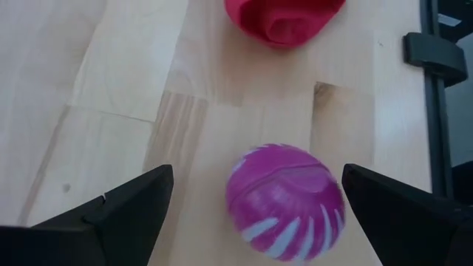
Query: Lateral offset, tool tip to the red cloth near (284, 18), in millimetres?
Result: 14 millimetres to the right or so.
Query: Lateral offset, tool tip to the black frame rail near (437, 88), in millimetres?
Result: 145 millimetres to the right or so.
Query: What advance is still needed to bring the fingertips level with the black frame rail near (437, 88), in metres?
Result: 0.09 metres or so.
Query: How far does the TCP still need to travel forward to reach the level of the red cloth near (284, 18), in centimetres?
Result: 4 centimetres or so.
